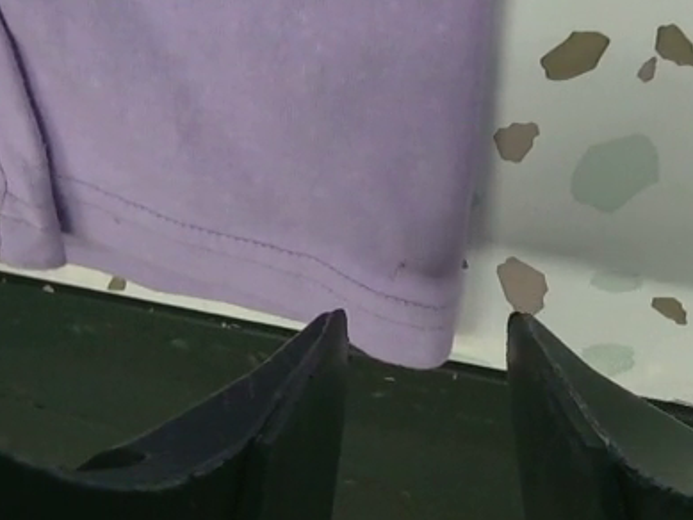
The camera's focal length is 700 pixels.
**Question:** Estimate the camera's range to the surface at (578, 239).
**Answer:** 158 mm

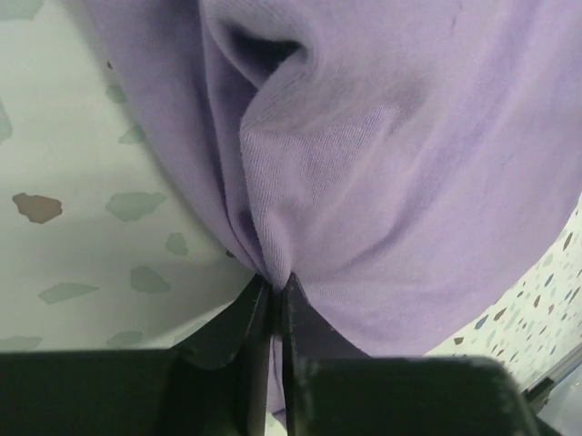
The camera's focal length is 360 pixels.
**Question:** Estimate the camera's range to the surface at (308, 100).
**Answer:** 106 mm

